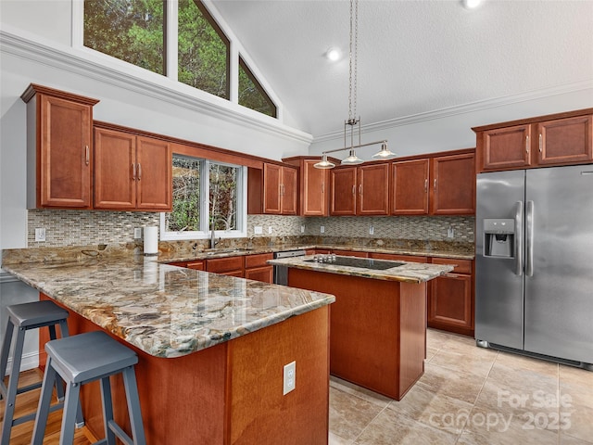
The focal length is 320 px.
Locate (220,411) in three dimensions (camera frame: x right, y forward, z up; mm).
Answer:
(-273, 1147, -674)

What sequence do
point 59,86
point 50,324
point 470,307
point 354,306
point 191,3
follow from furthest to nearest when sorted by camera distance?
point 191,3 > point 470,307 > point 59,86 > point 354,306 > point 50,324

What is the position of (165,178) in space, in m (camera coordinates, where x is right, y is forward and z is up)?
(-1.45, 3.56, 0.49)

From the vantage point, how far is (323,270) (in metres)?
2.52

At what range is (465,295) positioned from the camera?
3.71 m

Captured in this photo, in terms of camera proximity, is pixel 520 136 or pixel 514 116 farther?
pixel 514 116

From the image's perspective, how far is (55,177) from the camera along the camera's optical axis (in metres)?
2.70

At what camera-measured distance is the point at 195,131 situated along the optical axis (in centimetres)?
431

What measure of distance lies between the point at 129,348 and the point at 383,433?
62.1 inches

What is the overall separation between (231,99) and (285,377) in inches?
169

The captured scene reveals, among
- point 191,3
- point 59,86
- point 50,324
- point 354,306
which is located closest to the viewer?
point 50,324

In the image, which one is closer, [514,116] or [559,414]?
[559,414]

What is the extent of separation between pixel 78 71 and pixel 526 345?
5.21 metres

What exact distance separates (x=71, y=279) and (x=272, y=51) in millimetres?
4197

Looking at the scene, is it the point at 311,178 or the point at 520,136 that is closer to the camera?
the point at 520,136

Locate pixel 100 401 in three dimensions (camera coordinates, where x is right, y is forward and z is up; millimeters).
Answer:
(-1107, 1813, -1013)

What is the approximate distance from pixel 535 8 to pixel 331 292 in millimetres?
3524

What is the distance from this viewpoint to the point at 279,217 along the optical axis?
5.57 metres

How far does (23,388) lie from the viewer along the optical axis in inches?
79.4

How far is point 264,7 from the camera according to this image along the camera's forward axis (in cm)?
424

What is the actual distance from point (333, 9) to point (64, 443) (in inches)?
181

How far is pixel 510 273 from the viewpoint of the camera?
10.6ft

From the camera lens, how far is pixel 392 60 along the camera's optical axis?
14.0ft
